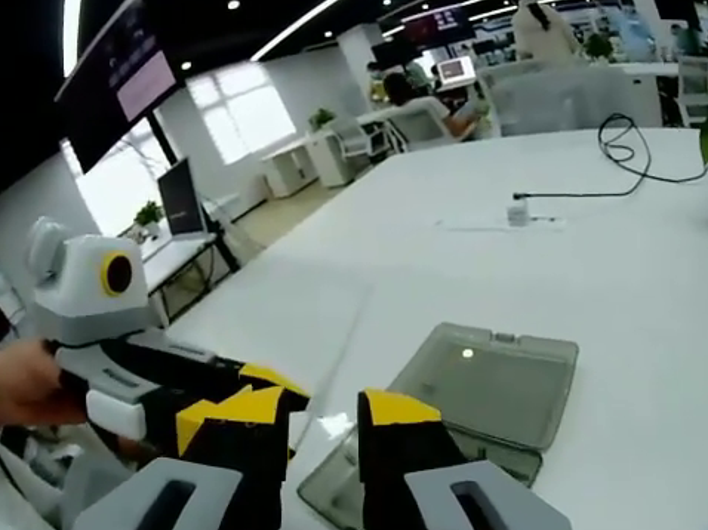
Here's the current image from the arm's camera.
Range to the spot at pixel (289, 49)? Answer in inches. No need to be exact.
197
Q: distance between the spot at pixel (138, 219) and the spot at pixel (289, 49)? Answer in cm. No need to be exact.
457
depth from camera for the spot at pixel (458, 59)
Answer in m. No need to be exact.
2.23
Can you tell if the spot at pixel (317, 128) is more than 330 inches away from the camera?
No
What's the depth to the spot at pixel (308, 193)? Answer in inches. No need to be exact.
183
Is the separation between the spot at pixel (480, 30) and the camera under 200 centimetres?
No
